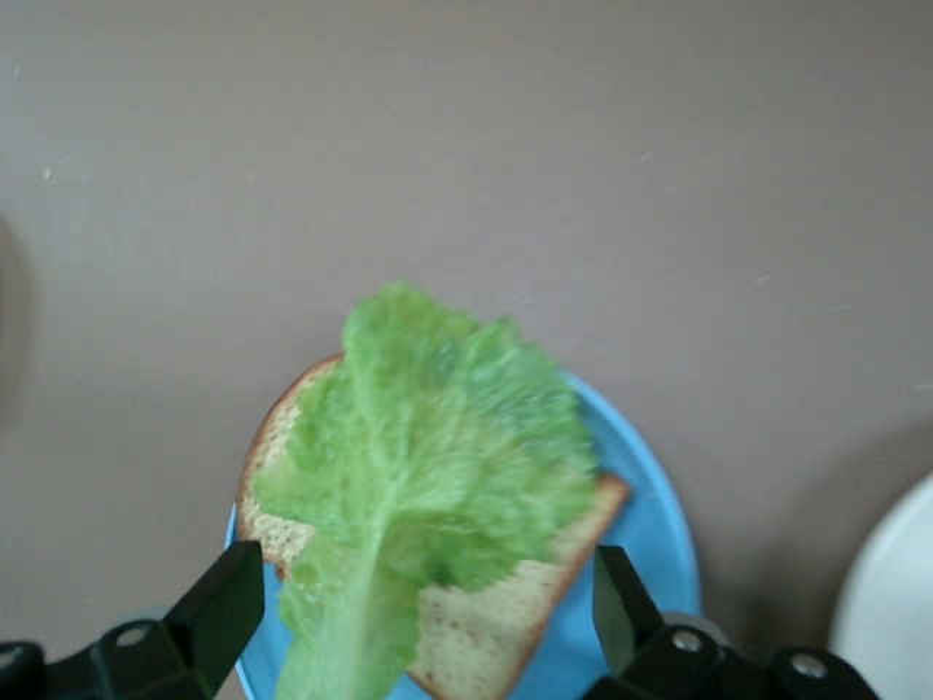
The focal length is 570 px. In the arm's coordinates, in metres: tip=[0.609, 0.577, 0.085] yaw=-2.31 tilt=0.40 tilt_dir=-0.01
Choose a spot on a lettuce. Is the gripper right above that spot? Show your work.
Lettuce: at (422, 468)
Where the gripper would land: (466, 539)
Offset right in the image: about -0.012 m
Offset up in the image: about 0.025 m
Image right, in the arm's axes = (cos(yaw), sin(yaw)) = (cos(-2.31), sin(-2.31)) = (-0.674, -0.739)
Image up, in the arm's axes = (-sin(yaw), cos(yaw)) = (0.739, -0.674)
Move = offset right * image right + offset up * image up = -0.012 * (-0.674, -0.739) + 0.025 * (0.739, -0.674) = (0.027, -0.008) m
New position = tip + move = (0.609, 0.577) + (0.027, -0.008) = (0.636, 0.569) m
Length of the move = sqrt(0.027^2 + (-0.008)^2) = 0.028 m
Lined up (within 0.02 m)? 0.028 >= 0.02, so no
